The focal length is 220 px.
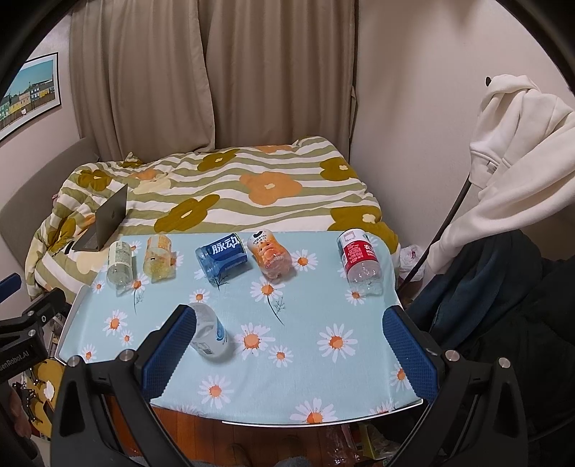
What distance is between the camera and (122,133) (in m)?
1.226

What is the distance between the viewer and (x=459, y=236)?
22.3cm

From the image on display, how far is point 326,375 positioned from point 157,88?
1.770m

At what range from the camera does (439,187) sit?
64.9 centimetres

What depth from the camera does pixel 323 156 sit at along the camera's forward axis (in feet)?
3.988

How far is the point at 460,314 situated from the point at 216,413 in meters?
0.384

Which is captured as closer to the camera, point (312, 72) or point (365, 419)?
point (365, 419)

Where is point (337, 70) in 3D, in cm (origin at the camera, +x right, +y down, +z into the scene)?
(34.0, -118.2, 112.4)

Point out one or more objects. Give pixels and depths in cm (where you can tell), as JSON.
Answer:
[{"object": "green-label cup", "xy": [120, 262], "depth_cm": 36.0}, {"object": "pale blue label", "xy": [210, 334], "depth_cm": 27.2}, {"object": "white hoodie", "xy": [514, 151]}, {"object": "blue cup", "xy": [222, 255], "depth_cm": 38.5}, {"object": "red-label cup", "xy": [358, 258], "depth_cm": 37.8}, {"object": "yellow cup", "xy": [158, 258], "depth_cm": 37.4}]

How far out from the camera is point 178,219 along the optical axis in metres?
0.842

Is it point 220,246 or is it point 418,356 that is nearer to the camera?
point 418,356

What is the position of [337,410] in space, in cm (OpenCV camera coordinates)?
(6.9, 23.1, 23.9)

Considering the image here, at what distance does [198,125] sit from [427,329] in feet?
5.324

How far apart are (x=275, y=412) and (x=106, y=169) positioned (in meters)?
1.702

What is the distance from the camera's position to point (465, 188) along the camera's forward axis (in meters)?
0.359

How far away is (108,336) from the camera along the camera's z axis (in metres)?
0.294

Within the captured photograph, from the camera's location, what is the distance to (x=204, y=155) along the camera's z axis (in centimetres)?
132.2

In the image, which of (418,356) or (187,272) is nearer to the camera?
(418,356)
